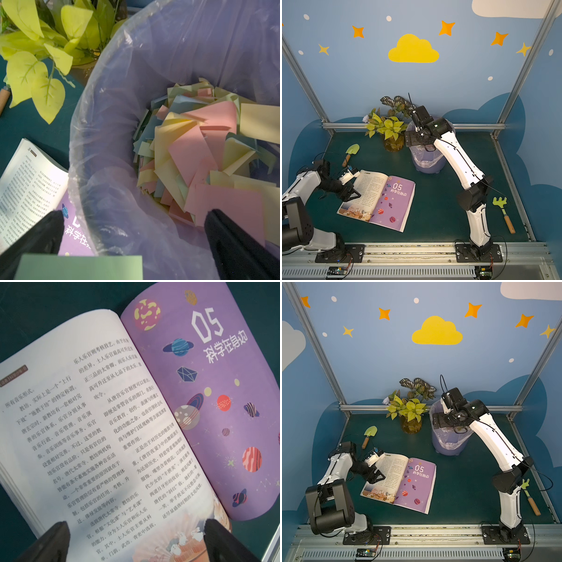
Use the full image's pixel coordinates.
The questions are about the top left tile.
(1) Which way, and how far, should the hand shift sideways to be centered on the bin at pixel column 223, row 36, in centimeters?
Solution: Right 9.6 centimeters.
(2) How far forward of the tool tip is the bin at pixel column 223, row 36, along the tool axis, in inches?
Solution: 5.1 inches.
